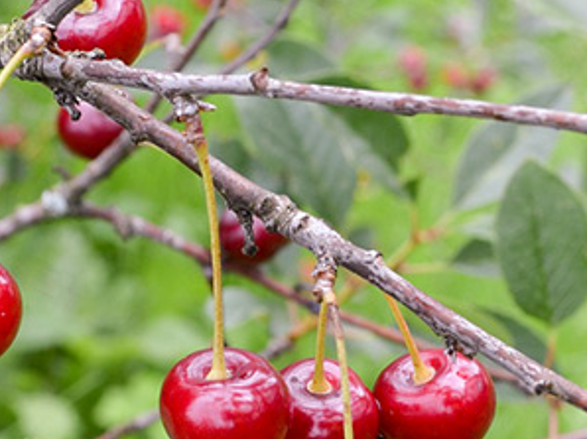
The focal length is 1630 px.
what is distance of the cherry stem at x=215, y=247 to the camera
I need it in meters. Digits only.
0.245
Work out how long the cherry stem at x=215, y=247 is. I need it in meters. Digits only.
0.038
